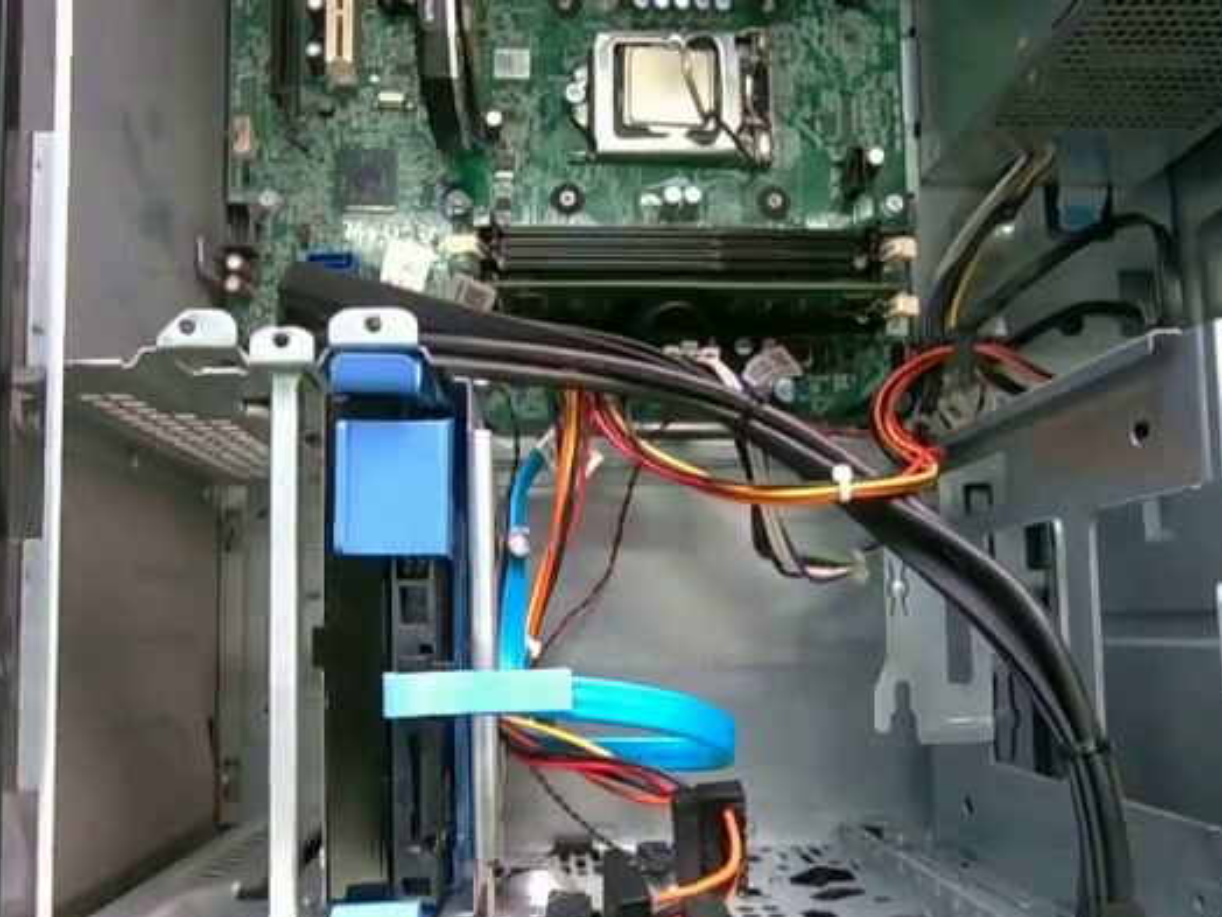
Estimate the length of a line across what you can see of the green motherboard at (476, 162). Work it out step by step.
Real span ≈ 24.4 cm
Opposite edges: (229, 162), (906, 162)
Span in pixels = 906 - 229 = 677 px
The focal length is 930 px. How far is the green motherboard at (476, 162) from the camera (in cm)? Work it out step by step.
Distance from the camera = focal length · real span / span in pixels = 930 · 24.4 / 677 = 33.5 cm
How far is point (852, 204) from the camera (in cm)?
33.4
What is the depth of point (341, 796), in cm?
17.8
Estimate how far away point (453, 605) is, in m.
0.19
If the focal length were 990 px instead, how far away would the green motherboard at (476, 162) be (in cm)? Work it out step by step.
Distance from the camera = focal length · real span / span in pixels = 990 · 24.4 / 677 = 35.7 cm
